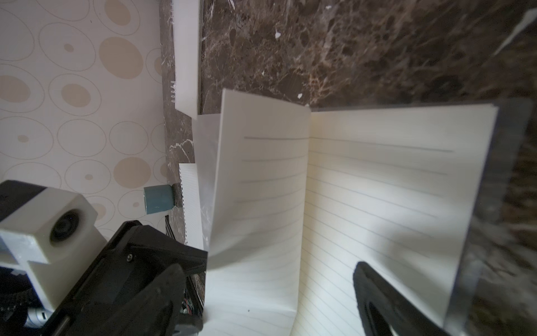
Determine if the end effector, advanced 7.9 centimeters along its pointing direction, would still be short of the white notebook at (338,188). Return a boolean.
False
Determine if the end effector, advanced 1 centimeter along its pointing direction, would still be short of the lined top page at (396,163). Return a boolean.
True
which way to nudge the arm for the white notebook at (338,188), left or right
Right
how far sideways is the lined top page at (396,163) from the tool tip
Right 6 centimeters
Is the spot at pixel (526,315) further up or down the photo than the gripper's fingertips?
Down
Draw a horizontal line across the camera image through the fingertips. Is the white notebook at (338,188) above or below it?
Above
